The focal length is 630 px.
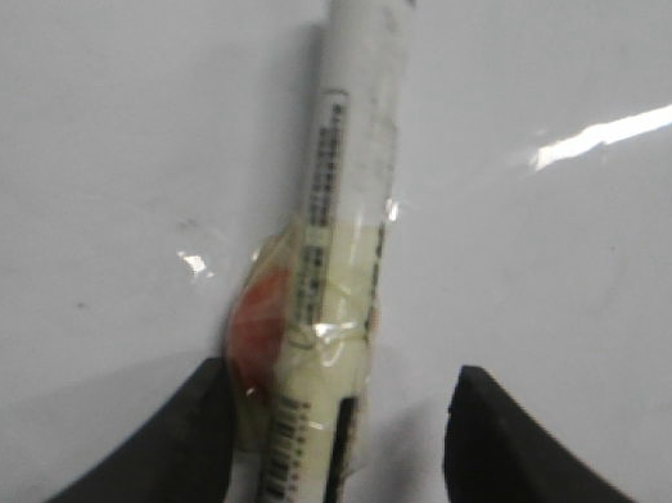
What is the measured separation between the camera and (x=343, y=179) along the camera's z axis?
3.76 inches

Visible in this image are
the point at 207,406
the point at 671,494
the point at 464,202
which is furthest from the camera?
the point at 671,494

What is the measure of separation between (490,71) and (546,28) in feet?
0.052

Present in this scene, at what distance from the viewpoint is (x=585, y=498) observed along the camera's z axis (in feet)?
0.244

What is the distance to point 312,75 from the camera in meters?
0.117

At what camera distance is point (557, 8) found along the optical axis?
13.1 centimetres

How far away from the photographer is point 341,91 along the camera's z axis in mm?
96

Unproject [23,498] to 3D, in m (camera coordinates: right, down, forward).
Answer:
(-0.053, 0.042, 0.110)

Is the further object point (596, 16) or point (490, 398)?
point (596, 16)

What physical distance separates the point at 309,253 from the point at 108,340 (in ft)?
0.134

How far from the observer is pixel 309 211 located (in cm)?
9.7

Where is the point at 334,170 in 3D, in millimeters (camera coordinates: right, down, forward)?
(0, -12, 96)

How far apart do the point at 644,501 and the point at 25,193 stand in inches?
5.80

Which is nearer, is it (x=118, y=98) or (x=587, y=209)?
(x=118, y=98)

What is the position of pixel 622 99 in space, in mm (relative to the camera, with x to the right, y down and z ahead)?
(62, -33, 138)

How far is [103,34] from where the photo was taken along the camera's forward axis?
4.15 inches

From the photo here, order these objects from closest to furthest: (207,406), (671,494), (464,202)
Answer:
(207,406)
(464,202)
(671,494)

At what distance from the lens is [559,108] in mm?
133

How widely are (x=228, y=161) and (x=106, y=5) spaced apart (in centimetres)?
3.2

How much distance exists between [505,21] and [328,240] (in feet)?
0.216

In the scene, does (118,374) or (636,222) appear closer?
(118,374)

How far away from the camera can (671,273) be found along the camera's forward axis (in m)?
0.146

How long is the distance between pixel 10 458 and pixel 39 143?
0.053m
